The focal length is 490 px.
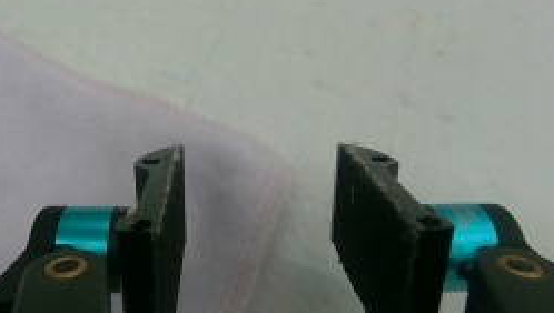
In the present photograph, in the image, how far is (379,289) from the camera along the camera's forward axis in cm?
8.3

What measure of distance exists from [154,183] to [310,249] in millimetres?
50

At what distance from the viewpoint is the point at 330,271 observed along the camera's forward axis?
0.116 meters

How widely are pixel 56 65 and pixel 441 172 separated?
116 millimetres

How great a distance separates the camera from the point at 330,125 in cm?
13.7

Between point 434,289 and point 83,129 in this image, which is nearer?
point 434,289

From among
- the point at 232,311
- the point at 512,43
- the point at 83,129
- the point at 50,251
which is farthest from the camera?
the point at 512,43

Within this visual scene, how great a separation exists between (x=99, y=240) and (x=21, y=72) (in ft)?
0.310

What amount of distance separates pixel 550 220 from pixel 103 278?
0.110 m

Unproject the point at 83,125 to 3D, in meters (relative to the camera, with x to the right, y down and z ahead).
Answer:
(-0.055, -0.009, 0.133)

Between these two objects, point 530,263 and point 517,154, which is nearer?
point 530,263

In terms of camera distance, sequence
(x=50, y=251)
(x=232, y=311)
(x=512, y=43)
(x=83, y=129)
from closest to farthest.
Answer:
(x=50, y=251) < (x=232, y=311) < (x=83, y=129) < (x=512, y=43)

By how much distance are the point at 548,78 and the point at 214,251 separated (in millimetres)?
107

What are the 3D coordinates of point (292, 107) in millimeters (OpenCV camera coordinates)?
(4, -14, 139)

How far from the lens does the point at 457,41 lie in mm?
154

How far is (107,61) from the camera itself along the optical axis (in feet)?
0.476

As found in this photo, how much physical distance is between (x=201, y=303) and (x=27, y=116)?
7.5cm

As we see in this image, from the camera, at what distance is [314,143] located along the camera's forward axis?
0.438ft

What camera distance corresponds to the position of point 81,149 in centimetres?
12.9

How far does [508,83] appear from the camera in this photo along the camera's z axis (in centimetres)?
14.7

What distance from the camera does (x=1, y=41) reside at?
5.81 inches

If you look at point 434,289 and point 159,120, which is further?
point 159,120

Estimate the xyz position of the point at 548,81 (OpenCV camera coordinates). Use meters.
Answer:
(0.076, -0.021, 0.149)
